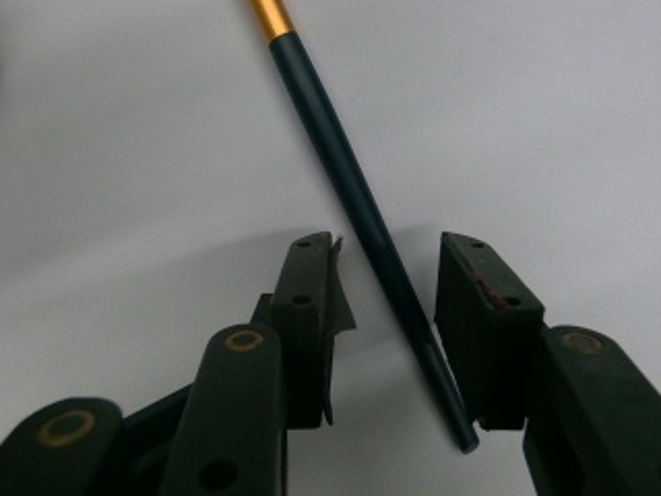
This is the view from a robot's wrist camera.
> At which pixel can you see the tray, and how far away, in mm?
I don't see the tray anywhere in the frame.
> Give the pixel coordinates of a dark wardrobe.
The camera can't see the dark wardrobe from here.
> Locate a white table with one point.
(631,125)
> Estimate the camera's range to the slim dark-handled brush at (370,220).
Roughly 105 mm from the viewpoint.
